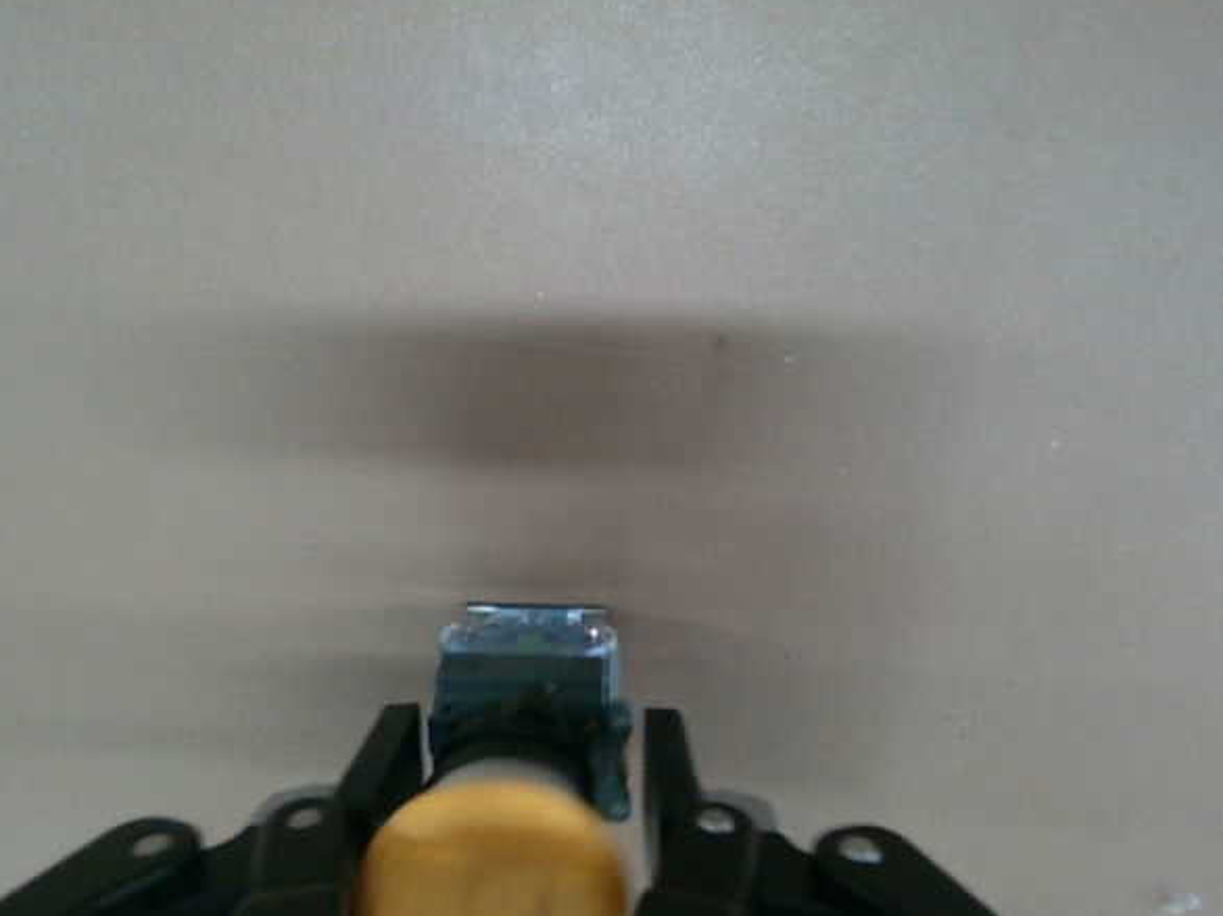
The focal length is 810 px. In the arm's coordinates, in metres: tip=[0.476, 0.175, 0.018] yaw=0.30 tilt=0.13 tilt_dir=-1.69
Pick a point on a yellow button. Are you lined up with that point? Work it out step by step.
Yellow button: at (493, 866)
Where the gripper would land: (547, 697)
Offset right in the picture ≈ 0.000 m
Offset up in the picture ≈ 0.018 m (measured parallel to the ground, though from here the point appears below the landing spot)
Picture right, in the arm's axes = (cos(yaw), sin(yaw)) = (cos(0.30), sin(0.30)) = (0.955, 0.296)
Picture up, in the arm's axes = (-sin(yaw), cos(yaw)) = (-0.296, 0.955)
Move = offset right × picture right + offset up × picture up = 0.000 × (0.955, 0.296) + 0.018 × (-0.296, 0.955) = (-0.005, 0.017) m
New position = tip + move = (0.476, 0.175) + (-0.005, 0.017) = (0.471, 0.192) m
Distance to move = √((-0.005)² + 0.017²) = 0.018 m
Lined up (within 0.02 m)? 0.018 < 0.02, so yes
